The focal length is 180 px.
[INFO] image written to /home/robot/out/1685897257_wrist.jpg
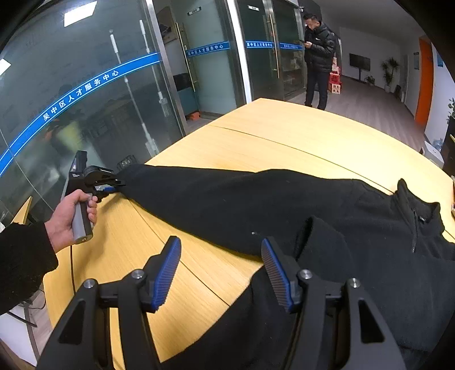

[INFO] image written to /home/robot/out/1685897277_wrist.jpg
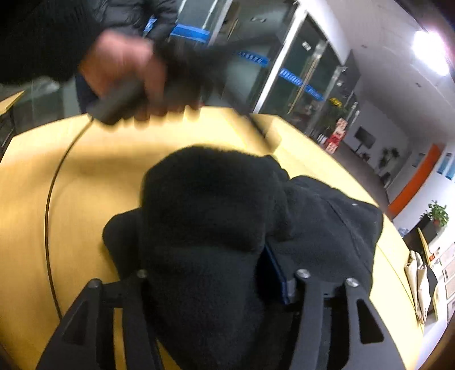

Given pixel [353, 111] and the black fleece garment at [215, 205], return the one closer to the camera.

Pretty sure it's the black fleece garment at [215, 205].

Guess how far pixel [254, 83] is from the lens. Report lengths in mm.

It's 2058 mm away.

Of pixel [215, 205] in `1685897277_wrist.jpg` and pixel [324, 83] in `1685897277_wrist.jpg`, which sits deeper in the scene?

My answer is pixel [324, 83] in `1685897277_wrist.jpg`.

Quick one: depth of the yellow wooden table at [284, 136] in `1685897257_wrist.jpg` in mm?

495 mm or so.

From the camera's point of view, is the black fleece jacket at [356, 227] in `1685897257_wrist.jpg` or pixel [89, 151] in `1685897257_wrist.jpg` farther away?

I'd go with pixel [89, 151] in `1685897257_wrist.jpg`.

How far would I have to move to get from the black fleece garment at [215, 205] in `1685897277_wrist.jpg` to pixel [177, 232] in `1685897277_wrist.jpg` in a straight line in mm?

Roughly 24 mm in a straight line.

